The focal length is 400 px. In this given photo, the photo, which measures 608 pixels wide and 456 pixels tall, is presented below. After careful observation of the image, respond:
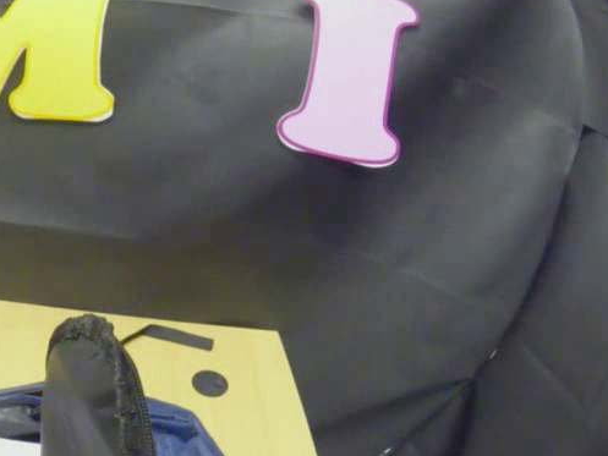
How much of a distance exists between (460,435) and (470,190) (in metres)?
0.509

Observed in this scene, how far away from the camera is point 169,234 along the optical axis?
0.545 metres

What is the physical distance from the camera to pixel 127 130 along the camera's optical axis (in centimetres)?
48.1

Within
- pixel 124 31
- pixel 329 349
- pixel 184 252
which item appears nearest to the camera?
pixel 124 31

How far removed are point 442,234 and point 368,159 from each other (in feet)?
0.595

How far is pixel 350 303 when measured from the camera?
2.141 ft

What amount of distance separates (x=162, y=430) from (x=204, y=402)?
0.121m

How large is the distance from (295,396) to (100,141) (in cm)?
50.5

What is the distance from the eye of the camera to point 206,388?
528 mm

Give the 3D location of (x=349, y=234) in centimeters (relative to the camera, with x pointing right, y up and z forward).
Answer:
(6.7, -0.7, 59.9)

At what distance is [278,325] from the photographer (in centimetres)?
68.2

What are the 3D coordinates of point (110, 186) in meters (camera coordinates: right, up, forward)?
(-0.251, 0.073, 0.501)

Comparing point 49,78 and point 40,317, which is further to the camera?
point 40,317

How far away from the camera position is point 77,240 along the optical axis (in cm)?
51.6

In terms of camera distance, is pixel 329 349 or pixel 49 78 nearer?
pixel 49 78

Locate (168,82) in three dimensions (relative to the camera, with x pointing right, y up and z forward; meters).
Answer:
(-0.148, 0.217, 0.469)

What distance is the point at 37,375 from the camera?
0.432m

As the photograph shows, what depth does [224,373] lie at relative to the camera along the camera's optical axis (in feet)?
1.872

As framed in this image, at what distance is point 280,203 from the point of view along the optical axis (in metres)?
0.559

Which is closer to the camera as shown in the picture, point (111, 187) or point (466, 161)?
point (111, 187)

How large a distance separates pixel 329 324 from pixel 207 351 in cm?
21.3

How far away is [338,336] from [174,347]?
11.05 inches

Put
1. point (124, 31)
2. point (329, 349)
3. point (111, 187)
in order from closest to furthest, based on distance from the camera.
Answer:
point (124, 31) < point (111, 187) < point (329, 349)
